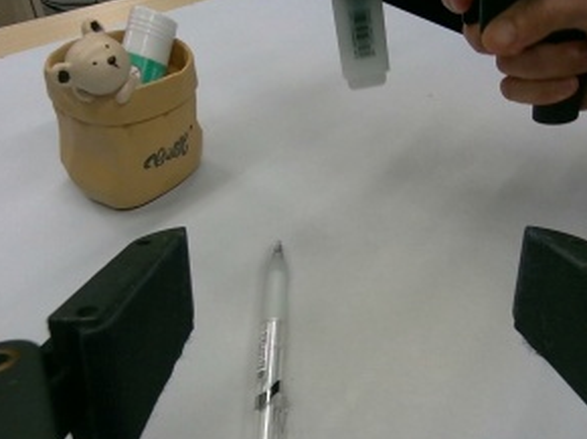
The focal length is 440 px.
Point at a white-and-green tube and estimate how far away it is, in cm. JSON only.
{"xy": [146, 41], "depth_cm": 23.9}
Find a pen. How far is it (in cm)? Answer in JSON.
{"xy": [270, 344], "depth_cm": 20.7}
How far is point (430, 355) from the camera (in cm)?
22.3
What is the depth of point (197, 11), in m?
0.475
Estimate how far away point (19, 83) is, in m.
0.339
